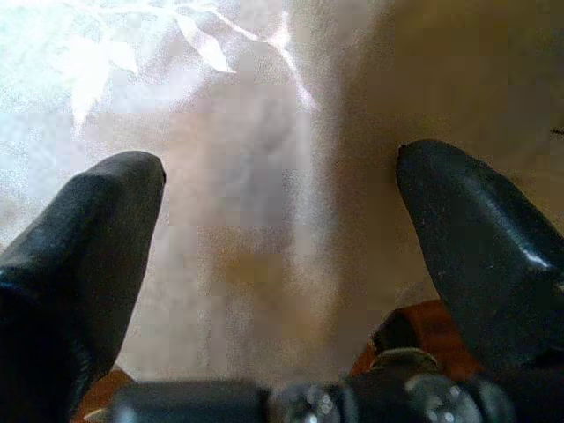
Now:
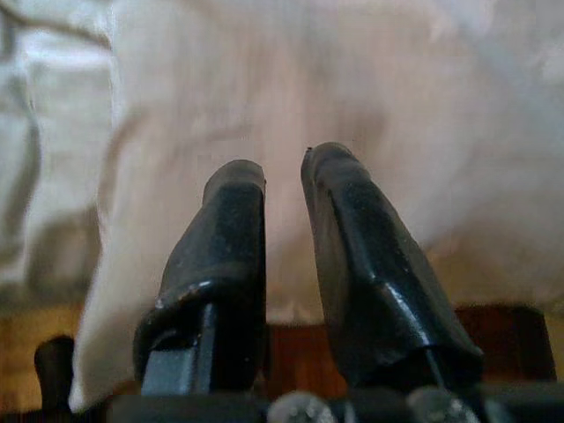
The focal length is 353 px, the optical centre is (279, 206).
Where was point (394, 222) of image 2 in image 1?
on the gripper
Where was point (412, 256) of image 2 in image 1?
on the gripper
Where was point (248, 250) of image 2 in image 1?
on the gripper
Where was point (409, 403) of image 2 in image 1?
on the gripper
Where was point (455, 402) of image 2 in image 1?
on the gripper
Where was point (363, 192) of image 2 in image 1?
on the gripper
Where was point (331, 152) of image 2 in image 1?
on the gripper
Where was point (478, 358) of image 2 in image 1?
on the gripper
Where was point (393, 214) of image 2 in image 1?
on the gripper
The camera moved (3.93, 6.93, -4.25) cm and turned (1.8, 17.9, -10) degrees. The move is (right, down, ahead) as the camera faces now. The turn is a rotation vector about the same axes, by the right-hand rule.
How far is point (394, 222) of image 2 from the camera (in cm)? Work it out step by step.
Match in image 1: it moves with the camera, so can't triangulate
Estimated depth ≈ 6.4 cm
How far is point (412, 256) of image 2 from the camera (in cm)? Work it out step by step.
Match in image 1: it moves with the camera, so can't triangulate
Estimated depth ≈ 6.1 cm
